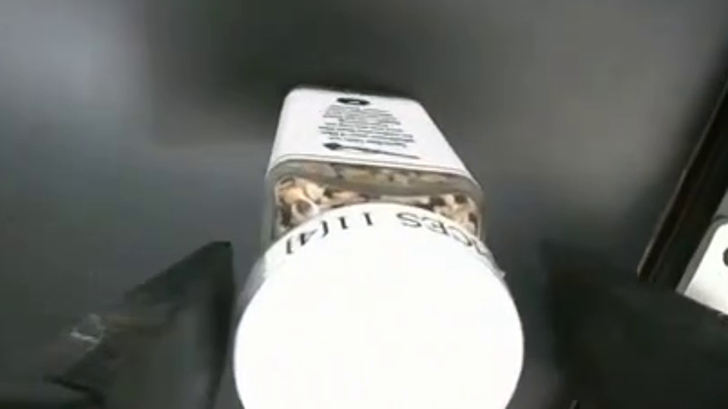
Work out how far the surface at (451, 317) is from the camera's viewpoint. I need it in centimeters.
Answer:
~9.2 cm
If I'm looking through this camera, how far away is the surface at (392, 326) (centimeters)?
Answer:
~9.4 cm
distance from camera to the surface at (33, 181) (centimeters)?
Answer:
~18.8 cm
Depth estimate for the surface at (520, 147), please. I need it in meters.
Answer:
~0.192 m
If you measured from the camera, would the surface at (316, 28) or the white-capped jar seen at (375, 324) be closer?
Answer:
the white-capped jar seen at (375, 324)
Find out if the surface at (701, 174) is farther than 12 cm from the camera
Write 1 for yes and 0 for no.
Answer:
1
